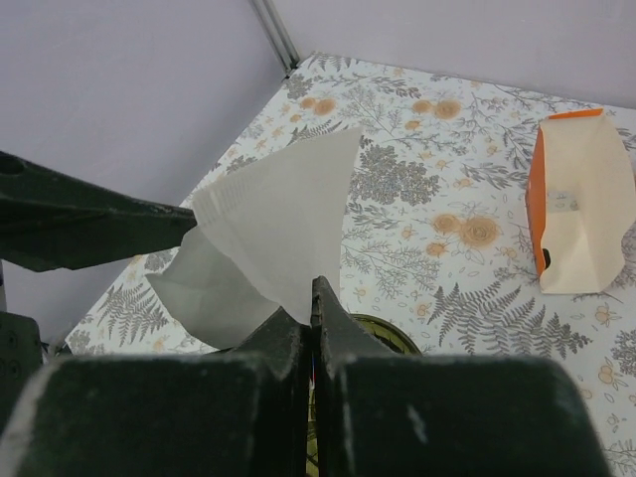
Is the orange-and-cream pack near (581, 191) less than 300 mm from the gripper's fingertips? Nope.
